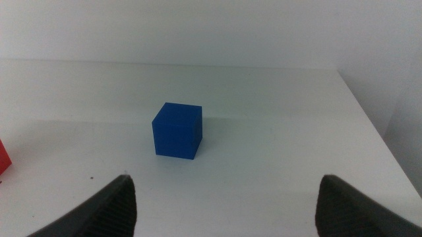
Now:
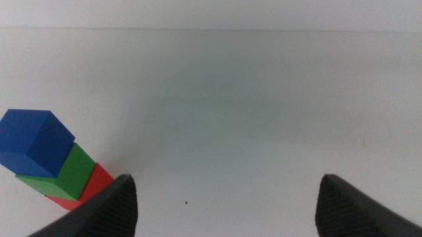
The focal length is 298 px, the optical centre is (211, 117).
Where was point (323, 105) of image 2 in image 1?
[235, 106]
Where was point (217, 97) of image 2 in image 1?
[137, 100]
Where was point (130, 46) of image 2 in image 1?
[54, 65]
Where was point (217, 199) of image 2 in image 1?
[125, 173]
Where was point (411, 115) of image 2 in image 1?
[307, 112]
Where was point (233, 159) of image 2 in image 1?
[147, 142]
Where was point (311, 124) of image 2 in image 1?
[224, 118]
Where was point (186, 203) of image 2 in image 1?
[91, 178]
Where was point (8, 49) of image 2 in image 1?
out of view
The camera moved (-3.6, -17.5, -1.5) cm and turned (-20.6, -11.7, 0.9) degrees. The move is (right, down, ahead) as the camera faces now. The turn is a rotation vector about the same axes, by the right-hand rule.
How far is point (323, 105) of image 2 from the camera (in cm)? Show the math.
Same point in image 1: (235, 106)
Lens distortion: small
With the camera's turn undone = (235, 106) rotated by (20.6, 11.7, -0.9) degrees = (303, -12)
Disparity in y = -12 - 105 = -117 px
Pixels from centre = -12 - 117 = -129 px
Depth = (focal length * move down - pixels from centre * move ahead) / disparity = (298 * (-17.5) - (-129) * (-1.5)) / (-117) = (-5215 - 193.5) / (-117) = -5408.5 / (-117) = 46.2 cm
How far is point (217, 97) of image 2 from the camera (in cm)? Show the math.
Same point in image 1: (137, 100)
Lens distortion: small
With the camera's turn undone = (137, 100) rotated by (20.6, 11.7, -0.9) degrees = (195, -12)
Disparity in y = -12 - 97 = -109 px
Pixels from centre = -12 - 117 = -129 px
Depth = (focal length * move down - pixels from centre * move ahead) / disparity = (298 * (-17.5) - (-129) * (-1.5)) / (-109) = (-5215 - 193.5) / (-109) = -5408.5 / (-109) = 49.6 cm
